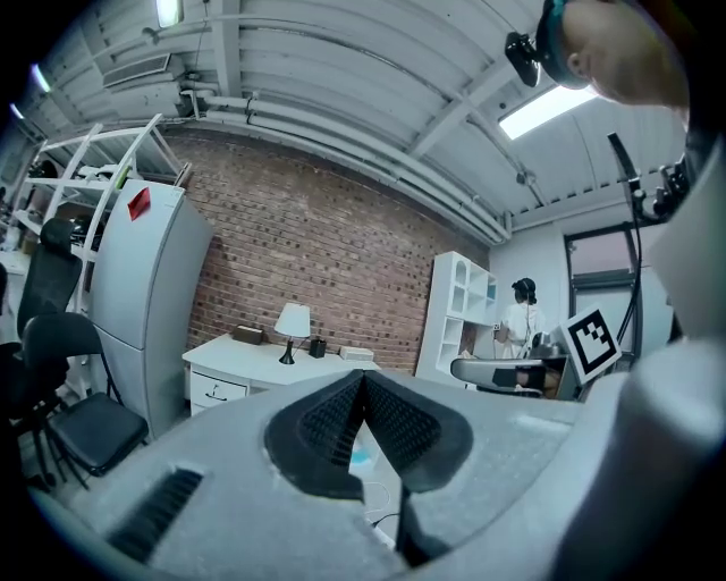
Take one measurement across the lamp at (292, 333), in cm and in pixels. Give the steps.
True size ≈ 16.9 cm
Edges: (280, 333), (310, 333)
Apparent size = 310 - 280 = 30 px
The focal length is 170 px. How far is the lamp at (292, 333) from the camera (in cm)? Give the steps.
Depth = focal length · true size / apparent size = 170 · 16.9 / 30 = 95.8 cm
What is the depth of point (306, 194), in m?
1.39
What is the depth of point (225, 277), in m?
1.12
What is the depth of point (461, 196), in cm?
155.5
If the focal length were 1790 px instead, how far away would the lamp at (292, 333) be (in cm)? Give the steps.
Depth = focal length · true size / apparent size = 1790 · 16.9 / 30 = 1008.4 cm
